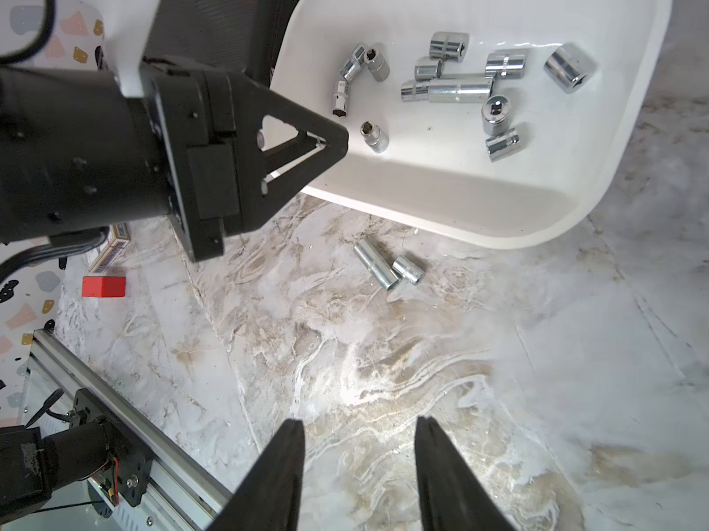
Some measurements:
true distance the small red block at (104, 286) to the point at (301, 149) (inches) = 17
sensor-to-small red block at (104, 286) distance (inches) = 17
the point at (604, 300) depth value (inches) = 8
the point at (243, 219) depth from viewpoint (inches) = 5
sensor-to-point at (439, 141) distance (inches) = 10
range the point at (439, 141) to the point at (512, 40) (inches) = 3
